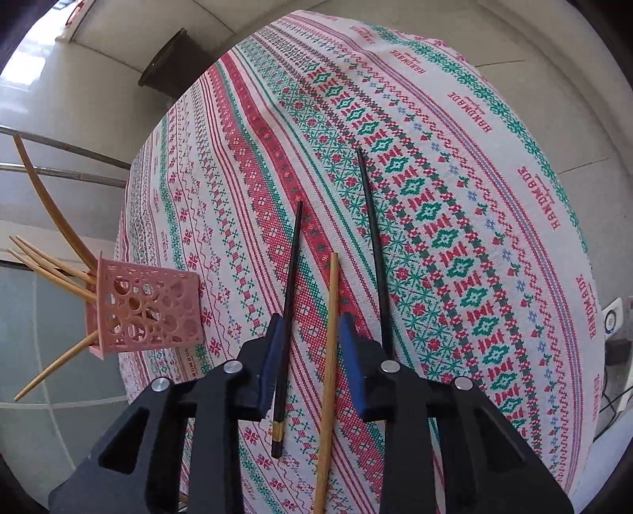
[request] Can you tell how far point (324,354) is from the camera?
[reply] about 14.7 centimetres
[request] Can you measure point (160,167) to point (324,354)?
[reply] about 32.2 centimetres
[request] At what distance from the camera does point (378,157) appear?
[reply] about 14.3 centimetres
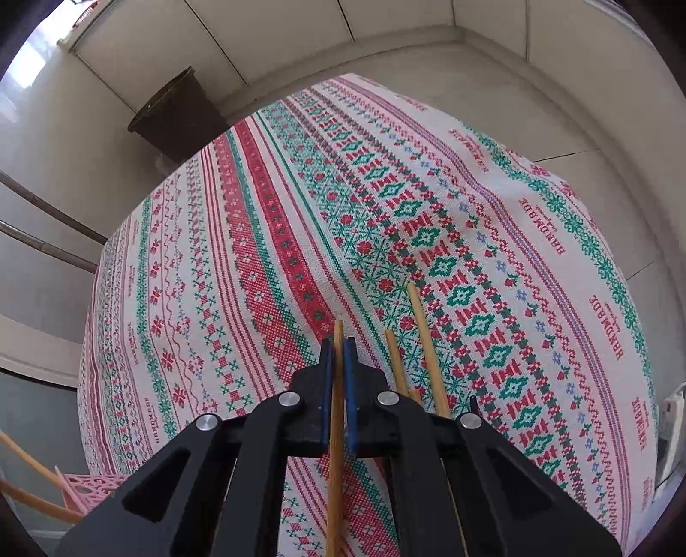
[request] Can you tell how far point (303,217) is from the camera?
[reply] about 15.8 centimetres
[request] Can you measure point (305,373) to point (295,238)?
[reply] about 8.8 centimetres
[request] At what distance from the camera does point (295,238) appear?
[reply] about 15.4 centimetres
